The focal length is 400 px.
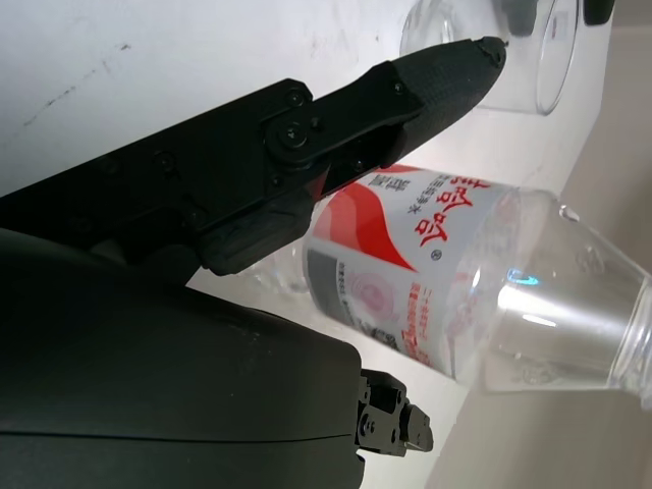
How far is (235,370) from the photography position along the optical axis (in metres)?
0.067

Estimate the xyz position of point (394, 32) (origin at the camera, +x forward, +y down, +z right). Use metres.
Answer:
(0.230, -0.123, 0.035)

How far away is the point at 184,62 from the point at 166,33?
0.011m

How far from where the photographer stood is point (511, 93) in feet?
0.697

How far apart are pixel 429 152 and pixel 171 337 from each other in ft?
0.886

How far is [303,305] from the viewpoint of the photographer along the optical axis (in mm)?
239

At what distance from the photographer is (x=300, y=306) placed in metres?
0.237

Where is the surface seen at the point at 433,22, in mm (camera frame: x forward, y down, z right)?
(237, -133, 59)

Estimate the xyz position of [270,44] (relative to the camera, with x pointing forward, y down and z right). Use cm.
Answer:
(17.0, -8.6, -2.7)

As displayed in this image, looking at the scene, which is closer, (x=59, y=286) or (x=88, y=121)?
(x=59, y=286)

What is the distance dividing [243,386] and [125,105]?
0.111 meters

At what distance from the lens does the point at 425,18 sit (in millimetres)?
235

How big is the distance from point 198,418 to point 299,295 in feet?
0.564

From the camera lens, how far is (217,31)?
0.151 m

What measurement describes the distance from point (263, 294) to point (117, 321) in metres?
0.158

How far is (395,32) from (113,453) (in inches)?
9.55

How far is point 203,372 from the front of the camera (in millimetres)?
62

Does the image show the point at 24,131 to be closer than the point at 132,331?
No

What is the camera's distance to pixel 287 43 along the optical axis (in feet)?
0.579

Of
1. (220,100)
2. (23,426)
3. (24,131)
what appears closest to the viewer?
(23,426)

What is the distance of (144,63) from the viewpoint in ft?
0.440

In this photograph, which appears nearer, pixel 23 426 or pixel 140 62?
pixel 23 426

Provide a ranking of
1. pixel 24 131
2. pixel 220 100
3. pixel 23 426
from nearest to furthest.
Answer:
1. pixel 23 426
2. pixel 24 131
3. pixel 220 100
